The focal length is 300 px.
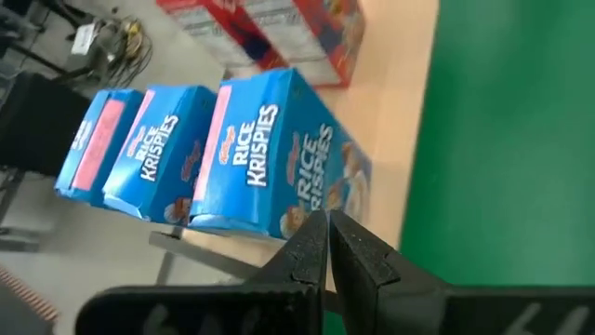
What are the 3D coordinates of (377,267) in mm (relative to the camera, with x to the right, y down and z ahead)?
(17, 21, 65)

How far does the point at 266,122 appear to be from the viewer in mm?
116

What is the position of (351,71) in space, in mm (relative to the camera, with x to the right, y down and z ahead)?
(44, -84, 256)

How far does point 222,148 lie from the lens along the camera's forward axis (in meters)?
0.12

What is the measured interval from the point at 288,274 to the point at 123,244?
211.4cm

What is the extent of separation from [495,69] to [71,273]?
2.50m

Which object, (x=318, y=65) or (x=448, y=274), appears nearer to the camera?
(x=318, y=65)

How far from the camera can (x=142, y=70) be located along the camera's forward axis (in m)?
2.37

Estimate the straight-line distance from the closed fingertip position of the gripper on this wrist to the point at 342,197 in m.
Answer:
0.06

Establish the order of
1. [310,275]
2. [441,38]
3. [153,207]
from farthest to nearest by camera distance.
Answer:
1. [441,38]
2. [153,207]
3. [310,275]

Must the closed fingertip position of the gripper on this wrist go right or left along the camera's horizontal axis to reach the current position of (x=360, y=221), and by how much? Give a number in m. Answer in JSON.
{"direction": "right", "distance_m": 0.030}

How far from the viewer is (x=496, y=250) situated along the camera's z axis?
29.3 cm

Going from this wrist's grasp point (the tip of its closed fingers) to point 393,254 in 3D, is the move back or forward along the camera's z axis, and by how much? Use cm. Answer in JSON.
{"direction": "back", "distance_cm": 3.9}

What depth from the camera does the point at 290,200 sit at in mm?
124

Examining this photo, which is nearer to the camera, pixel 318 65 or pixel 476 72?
pixel 318 65

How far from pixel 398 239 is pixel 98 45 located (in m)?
3.29

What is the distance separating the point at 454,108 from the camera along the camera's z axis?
0.36 meters

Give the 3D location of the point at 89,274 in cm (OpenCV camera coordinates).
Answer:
(-132.8, 65.4, 188.0)

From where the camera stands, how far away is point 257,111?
0.12 metres

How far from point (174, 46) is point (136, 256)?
1.55 metres

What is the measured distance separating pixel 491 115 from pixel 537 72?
0.226 feet

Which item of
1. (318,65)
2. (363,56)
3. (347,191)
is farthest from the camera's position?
(363,56)

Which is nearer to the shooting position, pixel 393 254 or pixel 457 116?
pixel 393 254

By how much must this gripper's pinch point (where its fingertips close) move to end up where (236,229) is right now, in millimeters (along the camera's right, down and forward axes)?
(-34, 3, 3)

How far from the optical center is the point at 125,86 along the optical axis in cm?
242.0

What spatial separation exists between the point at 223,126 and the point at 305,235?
0.07m

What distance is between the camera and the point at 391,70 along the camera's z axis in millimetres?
243
